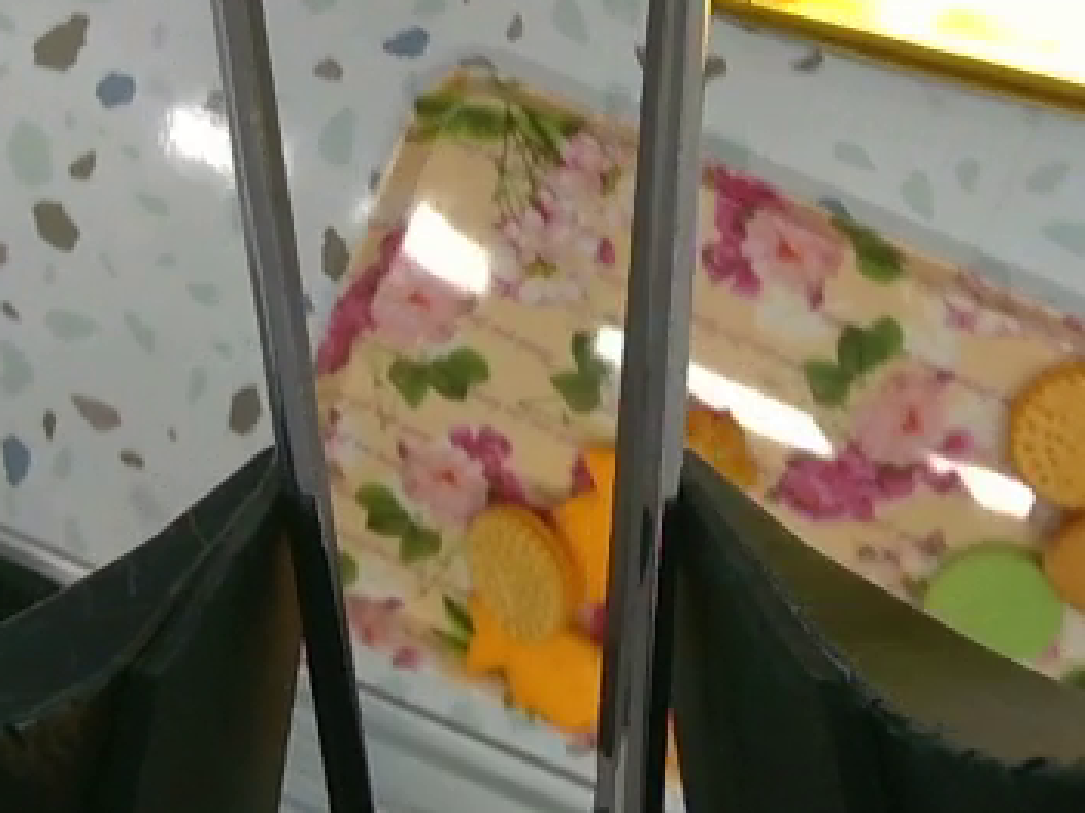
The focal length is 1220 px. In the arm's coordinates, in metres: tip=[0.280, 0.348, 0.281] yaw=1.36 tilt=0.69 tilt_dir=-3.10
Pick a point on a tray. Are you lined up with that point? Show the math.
Tray: at (471, 344)
Spot straight below the gripper: (651, 221)
Offset right in the picture ≈ -0.061 m
Offset up in the picture ≈ -0.045 m
Picture right, in the arm's axes = (cos(yaw), sin(yaw)) = (cos(1.36), sin(1.36)) = (0.209, 0.978)
Picture up, in the arm's axes = (-sin(yaw), cos(yaw)) = (-0.978, 0.209)
Move = offset right × picture right + offset up × picture up = -0.061 × (0.209, 0.978) + (-0.045) × (-0.978, 0.209) = (0.031, -0.069) m
Goal = tip + move = (0.280, 0.348) + (0.031, -0.069) = (0.311, 0.279) m
Distance to move = √(0.031² + (-0.069)²) = 0.076 m
Lined up (within 0.02 m)? 0.076 ≥ 0.02, so no
